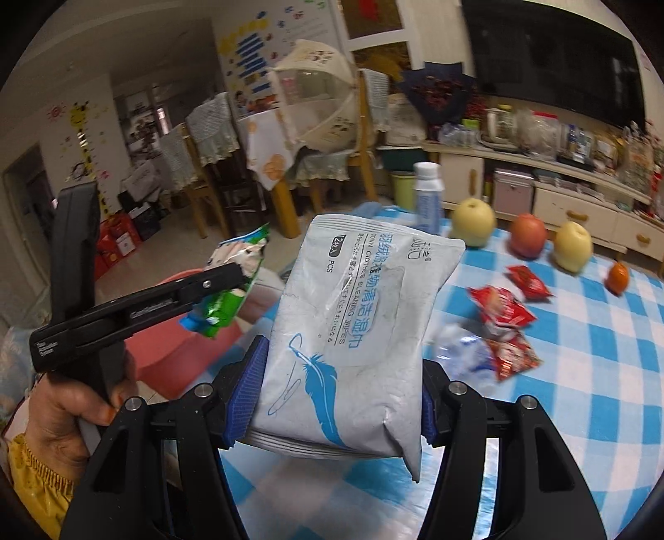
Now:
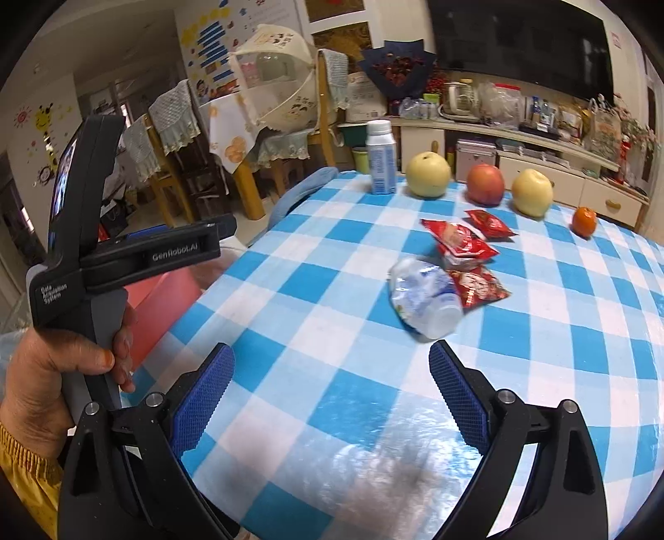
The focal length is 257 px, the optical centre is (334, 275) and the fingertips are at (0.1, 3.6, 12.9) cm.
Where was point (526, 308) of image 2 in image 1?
[554, 377]
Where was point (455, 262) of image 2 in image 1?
[496, 332]
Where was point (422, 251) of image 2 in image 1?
[463, 312]
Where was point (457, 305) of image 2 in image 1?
[494, 382]
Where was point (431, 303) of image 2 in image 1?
[470, 377]
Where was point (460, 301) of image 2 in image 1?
[496, 376]
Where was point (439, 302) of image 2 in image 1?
[477, 379]
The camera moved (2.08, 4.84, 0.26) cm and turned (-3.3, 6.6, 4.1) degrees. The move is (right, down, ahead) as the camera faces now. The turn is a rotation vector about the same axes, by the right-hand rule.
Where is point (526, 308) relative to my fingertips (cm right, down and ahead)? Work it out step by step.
In image 1: (554, 377)
Lens distortion: too large to triangulate
Depth ~ 21.2 cm
Right of the camera ~ 20.2 cm
Down from the camera ~ 3.5 cm
From the fingertips = (right, down, depth) - fingertips = (20.2, 3.5, 21.2) - (0.1, 3.6, 12.9) = (20.1, -0.1, 8.3) cm
Between the fingers? no
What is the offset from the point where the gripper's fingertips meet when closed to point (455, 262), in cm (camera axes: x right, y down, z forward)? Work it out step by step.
In image 1: (496, 332)
Lens distortion: too large to triangulate
Depth ~ 24.6 cm
Right of the camera ~ 12.7 cm
Down from the camera ~ -1.3 cm
From the fingertips = (right, down, depth) - fingertips = (12.7, -1.3, 24.6) - (0.1, 3.6, 12.9) = (12.6, -4.9, 11.7) cm
Between the fingers? no
